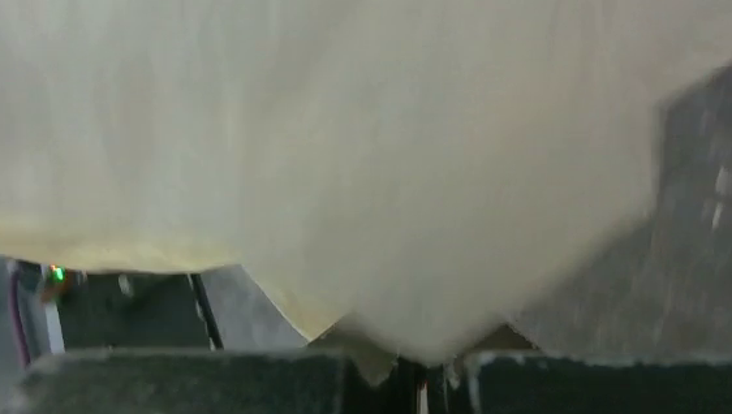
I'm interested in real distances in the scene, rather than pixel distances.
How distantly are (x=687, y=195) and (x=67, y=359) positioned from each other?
0.377 metres

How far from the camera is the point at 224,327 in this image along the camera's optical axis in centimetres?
42.9

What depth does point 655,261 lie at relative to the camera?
1.087ft

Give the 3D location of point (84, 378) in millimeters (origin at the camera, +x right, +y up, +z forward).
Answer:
(-16, -10, 35)

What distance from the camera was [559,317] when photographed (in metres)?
0.341

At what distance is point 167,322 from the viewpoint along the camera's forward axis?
17.55 inches

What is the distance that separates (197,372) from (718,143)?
15.59 inches

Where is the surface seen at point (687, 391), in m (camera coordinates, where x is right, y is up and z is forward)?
(0.018, -0.010, 0.030)

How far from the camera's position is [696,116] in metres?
0.357

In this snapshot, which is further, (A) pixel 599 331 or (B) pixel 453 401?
(A) pixel 599 331

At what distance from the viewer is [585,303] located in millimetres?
337

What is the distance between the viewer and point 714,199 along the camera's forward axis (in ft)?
1.088

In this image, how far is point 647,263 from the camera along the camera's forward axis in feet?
1.092

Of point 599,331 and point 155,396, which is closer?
point 155,396

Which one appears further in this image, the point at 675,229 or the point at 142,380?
the point at 675,229

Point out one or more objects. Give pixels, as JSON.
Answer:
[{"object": "bag", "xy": [337, 69]}]

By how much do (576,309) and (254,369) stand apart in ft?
1.111
